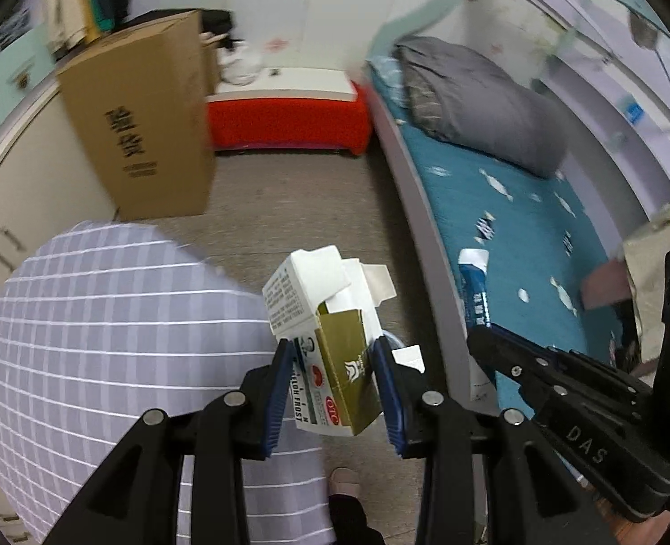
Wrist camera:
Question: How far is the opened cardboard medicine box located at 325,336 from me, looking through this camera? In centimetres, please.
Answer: I'd estimate 10.0 cm.

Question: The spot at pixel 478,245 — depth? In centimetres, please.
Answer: 73.5 cm or so.

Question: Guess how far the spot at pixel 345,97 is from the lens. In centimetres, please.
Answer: 108.0 cm or so.

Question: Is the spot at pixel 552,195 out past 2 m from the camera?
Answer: No

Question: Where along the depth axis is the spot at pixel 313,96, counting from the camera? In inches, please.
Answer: Roughly 41.4 in from the viewpoint.

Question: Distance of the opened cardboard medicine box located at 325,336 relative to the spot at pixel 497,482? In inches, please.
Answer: Straight line: 3.0 in.

